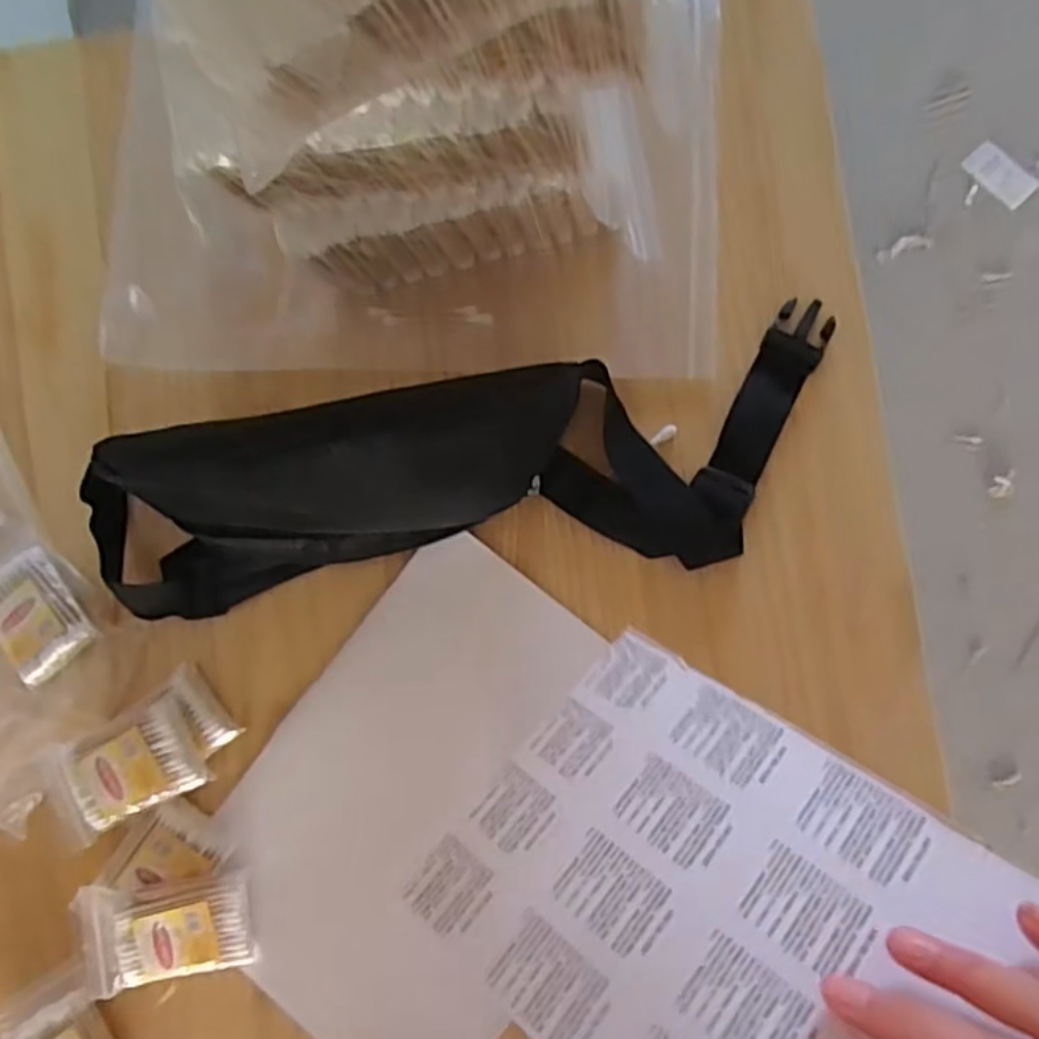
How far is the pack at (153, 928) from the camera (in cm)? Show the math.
Endpoints: (81, 947), (249, 913)
Real span ≈ 10.3 cm
Span in pixels = √((249 - 81)² + (947 - 913)²) = 171 px
Focal length ≈ 830 px
Depth = focal length · real span / span in pixels = 830 · 10.3 / 171 = 50.0 cm
